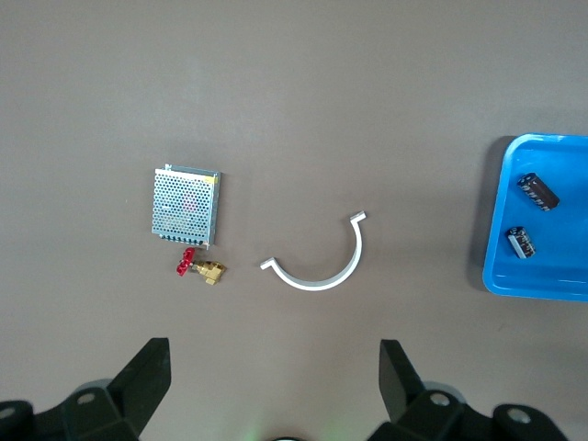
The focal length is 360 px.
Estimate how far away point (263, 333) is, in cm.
66.4
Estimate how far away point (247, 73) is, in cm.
57.3
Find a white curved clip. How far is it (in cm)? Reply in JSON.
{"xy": [322, 285], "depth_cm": 61.9}
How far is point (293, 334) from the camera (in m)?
0.66
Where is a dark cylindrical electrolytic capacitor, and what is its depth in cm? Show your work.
Position in the image: (536, 188)
Opposite edges: (523, 176), (553, 207)
Apparent size = sqrt((553 - 523)^2 + (207 - 176)^2) = 43 px
Actual size ≈ 6.7 cm
Distance = focal length * actual size / apparent size = 360 * 6.7 / 43 = 56.1 cm
